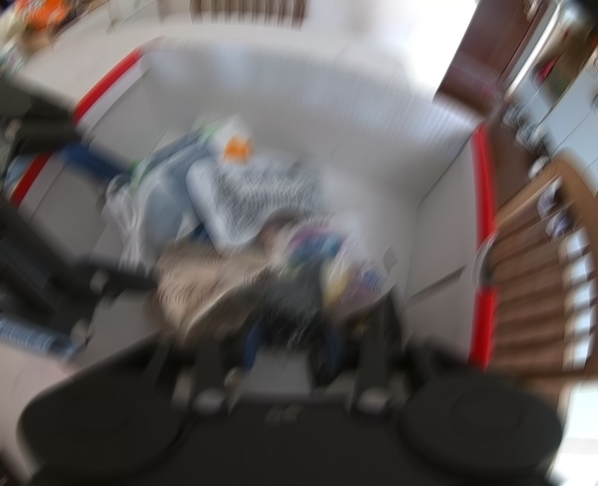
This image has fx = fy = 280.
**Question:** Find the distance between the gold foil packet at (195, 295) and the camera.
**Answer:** Along the camera's viewing axis, the gold foil packet at (195, 295) is 15.2 cm out.

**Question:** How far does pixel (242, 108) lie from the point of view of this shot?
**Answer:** The depth of pixel (242, 108) is 20.5 cm.

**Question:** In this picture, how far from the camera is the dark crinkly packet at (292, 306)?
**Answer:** Looking through the camera, the dark crinkly packet at (292, 306) is about 13.3 cm away.

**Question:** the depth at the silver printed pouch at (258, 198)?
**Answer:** The estimated depth of the silver printed pouch at (258, 198) from the camera is 19.2 cm.

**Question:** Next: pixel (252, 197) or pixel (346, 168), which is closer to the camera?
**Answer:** Comparing pixel (252, 197) and pixel (346, 168), the smaller distance from the camera belongs to pixel (252, 197).

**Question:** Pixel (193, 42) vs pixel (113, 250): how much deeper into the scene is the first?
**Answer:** The depth gap between pixel (113, 250) and the farther pixel (193, 42) is 13.3 cm.

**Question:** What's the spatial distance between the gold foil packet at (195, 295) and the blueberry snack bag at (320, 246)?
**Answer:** The segment joining the gold foil packet at (195, 295) and the blueberry snack bag at (320, 246) has a length of 8.1 cm.

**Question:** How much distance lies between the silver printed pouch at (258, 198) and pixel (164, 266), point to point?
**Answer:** The distance from the silver printed pouch at (258, 198) to pixel (164, 266) is 7.9 cm.

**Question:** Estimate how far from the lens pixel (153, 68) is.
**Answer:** From the viewpoint of this photo, pixel (153, 68) is 17.5 cm away.

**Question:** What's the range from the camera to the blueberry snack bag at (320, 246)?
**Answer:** In camera coordinates, the blueberry snack bag at (320, 246) has a depth of 17.1 cm.

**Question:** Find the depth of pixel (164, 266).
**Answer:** Along the camera's viewing axis, pixel (164, 266) is 16.4 cm out.

